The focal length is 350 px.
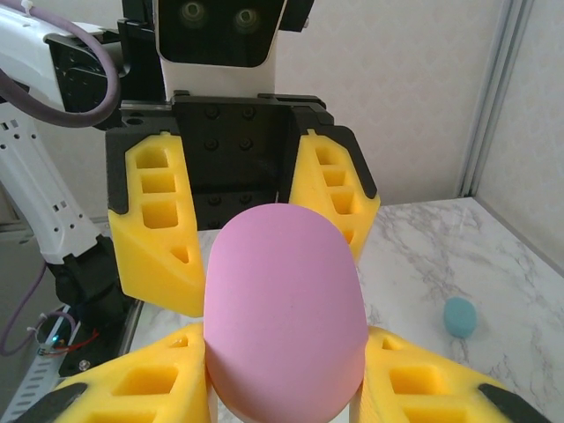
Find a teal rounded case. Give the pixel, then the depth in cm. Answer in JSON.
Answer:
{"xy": [458, 317], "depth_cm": 48.9}

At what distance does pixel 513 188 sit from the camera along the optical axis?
71.8 cm

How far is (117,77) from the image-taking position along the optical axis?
20.4 centimetres

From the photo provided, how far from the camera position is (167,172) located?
0.119m

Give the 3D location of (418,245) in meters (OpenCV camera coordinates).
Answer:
(0.263, 0.060, 0.670)

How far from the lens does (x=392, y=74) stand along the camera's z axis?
2.283 ft

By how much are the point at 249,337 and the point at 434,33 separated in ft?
2.478

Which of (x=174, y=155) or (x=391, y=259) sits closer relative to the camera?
(x=174, y=155)

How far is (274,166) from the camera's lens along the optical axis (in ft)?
0.571

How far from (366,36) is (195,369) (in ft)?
2.320

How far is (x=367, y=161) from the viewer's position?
80.3cm

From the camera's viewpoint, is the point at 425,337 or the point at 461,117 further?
the point at 461,117

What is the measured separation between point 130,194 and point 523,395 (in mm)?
513

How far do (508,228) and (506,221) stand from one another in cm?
3.1

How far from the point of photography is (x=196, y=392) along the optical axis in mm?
62

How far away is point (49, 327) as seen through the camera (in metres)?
0.549

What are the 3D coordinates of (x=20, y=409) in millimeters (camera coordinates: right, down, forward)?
(-331, 247, 437)

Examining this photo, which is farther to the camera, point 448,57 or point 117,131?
point 448,57
